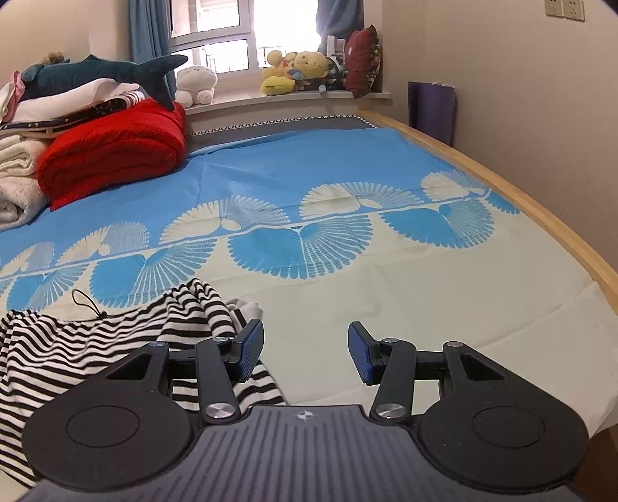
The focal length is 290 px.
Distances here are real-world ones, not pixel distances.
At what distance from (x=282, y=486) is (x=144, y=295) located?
1.495 ft

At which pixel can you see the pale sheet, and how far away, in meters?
[425,290], 0.392 meters

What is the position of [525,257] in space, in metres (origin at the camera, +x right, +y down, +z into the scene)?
(0.405, -0.005, 0.426)

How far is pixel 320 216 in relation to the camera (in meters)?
0.571

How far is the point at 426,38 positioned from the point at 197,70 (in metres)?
1.171

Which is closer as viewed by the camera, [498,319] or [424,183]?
[498,319]

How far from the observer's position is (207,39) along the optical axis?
5.171 ft

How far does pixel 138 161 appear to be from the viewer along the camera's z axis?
0.793 m

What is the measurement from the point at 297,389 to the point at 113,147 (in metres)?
0.892

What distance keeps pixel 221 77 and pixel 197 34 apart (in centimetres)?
43.1

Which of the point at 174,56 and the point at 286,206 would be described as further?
the point at 174,56

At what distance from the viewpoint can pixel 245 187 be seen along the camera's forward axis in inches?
27.86

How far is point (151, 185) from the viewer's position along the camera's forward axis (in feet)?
2.605

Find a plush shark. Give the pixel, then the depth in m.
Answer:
(101,73), 0.709 m

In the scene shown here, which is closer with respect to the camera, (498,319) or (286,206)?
(498,319)

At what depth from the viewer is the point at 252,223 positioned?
1.844 feet

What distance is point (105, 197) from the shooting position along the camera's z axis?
0.761 meters

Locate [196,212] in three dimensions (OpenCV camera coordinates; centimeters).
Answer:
(-25.2, -10.7, 61.9)

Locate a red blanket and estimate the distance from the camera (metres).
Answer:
(112,151), 0.725 metres

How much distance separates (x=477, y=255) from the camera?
445mm
